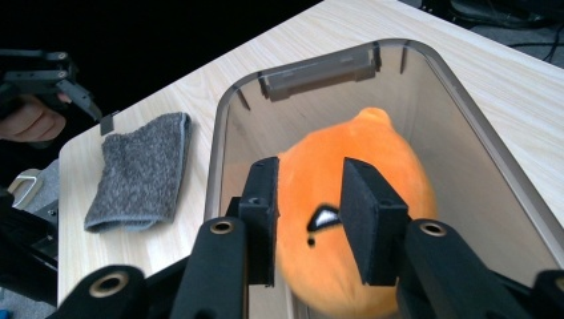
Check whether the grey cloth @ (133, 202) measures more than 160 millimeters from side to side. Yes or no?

no

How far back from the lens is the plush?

168 millimeters

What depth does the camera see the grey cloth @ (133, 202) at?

312 millimeters

